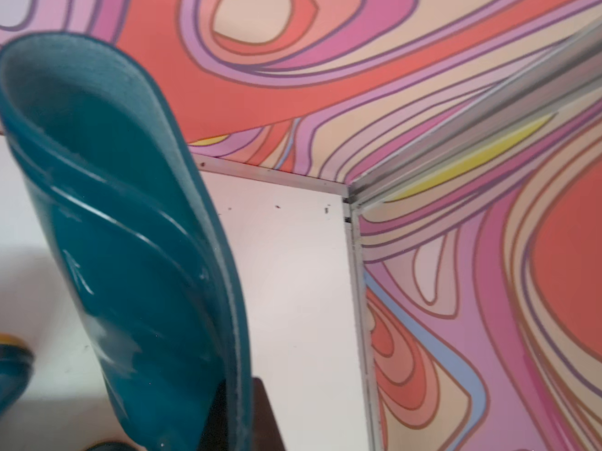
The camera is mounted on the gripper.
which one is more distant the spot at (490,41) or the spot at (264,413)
spot at (490,41)
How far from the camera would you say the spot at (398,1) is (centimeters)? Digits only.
25.9
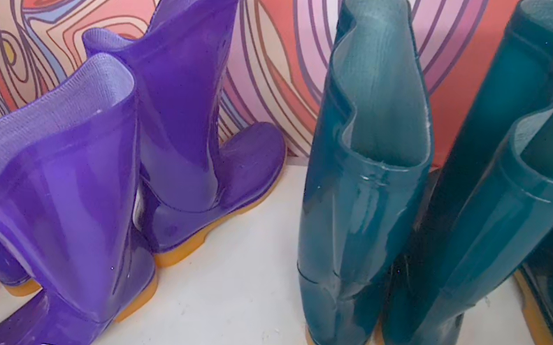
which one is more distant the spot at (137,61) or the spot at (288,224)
spot at (288,224)
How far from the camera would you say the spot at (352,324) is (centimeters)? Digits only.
42.9
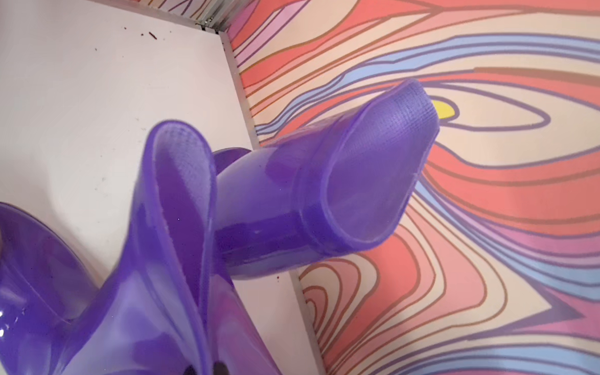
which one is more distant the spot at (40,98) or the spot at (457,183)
spot at (457,183)
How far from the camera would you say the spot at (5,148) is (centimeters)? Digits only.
26.5
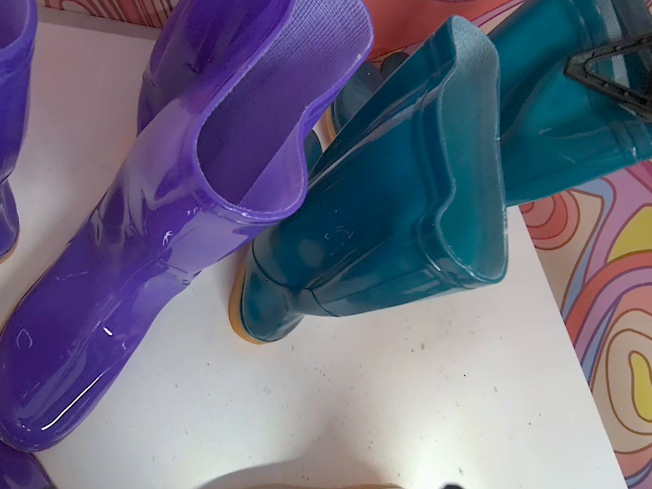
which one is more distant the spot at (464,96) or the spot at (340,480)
spot at (340,480)
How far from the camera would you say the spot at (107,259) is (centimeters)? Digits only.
30.7
